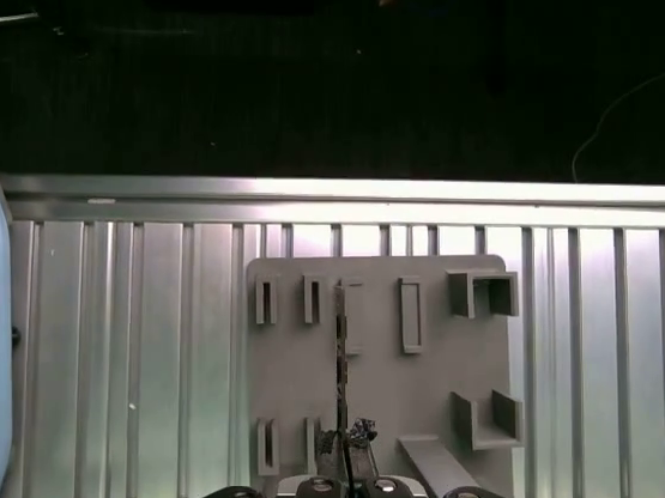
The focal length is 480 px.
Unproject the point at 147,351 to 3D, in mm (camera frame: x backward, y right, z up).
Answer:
(-366, -145, -81)

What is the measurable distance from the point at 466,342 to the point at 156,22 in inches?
44.92

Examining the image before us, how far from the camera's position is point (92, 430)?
359 millimetres

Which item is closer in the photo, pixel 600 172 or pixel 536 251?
pixel 536 251

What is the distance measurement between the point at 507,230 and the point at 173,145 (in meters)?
0.95

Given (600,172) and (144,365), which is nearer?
(144,365)

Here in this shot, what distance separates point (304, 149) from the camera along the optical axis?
1173 mm

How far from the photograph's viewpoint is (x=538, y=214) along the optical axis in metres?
0.40

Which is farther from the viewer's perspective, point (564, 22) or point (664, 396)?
point (564, 22)

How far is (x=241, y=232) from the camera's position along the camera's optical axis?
0.38 m

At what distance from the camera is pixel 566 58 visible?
4.149 feet

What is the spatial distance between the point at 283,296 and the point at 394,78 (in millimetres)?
982

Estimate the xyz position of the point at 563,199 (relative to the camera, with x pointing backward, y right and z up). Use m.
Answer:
(-0.402, 0.192, 0.041)

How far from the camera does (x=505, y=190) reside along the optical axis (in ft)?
1.30

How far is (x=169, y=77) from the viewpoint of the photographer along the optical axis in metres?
1.15

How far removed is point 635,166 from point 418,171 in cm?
58.6

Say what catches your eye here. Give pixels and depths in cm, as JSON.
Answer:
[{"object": "grey fixture plate", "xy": [434, 378], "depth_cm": 37.7}]

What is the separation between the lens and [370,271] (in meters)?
0.38
